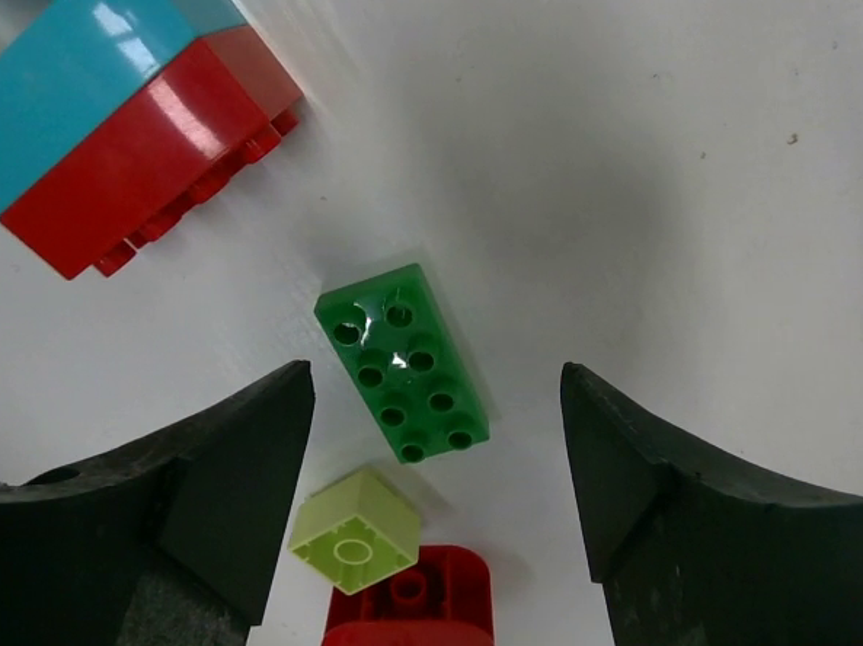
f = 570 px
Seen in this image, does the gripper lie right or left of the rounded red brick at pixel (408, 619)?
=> right
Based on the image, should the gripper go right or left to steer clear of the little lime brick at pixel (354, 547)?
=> right
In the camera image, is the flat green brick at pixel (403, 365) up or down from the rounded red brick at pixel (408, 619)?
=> up
